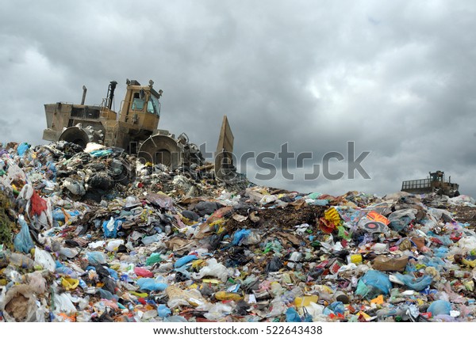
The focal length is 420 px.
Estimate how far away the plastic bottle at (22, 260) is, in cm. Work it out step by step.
Edges: (8, 258), (33, 263)
True size: about 24.0 cm
Size in the image = sqrt((33 - 8)^2 + (263 - 258)^2) = 25 px
Depth = focal length * true size / size in the image = 420 * 24.0 / 25 = 403.2 cm
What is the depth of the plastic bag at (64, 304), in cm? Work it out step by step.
Edges: (54, 305), (74, 305)
True size: about 19.3 cm
Size in the image = 74 - 54 = 20 px
Depth = focal length * true size / size in the image = 420 * 19.3 / 20 = 405.3 cm
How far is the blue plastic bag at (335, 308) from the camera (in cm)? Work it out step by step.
Edges: (327, 307), (344, 307)
True size: about 18.8 cm
Size in the image = 344 - 327 = 17 px
Depth = focal length * true size / size in the image = 420 * 18.8 / 17 = 464.5 cm
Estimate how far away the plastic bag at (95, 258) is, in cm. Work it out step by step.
Edges: (85, 258), (106, 257)
True size: about 27.6 cm
Size in the image = sqrt((106 - 85)^2 + (258 - 257)^2) = 21 px
Depth = focal length * true size / size in the image = 420 * 27.6 / 21 = 552.0 cm
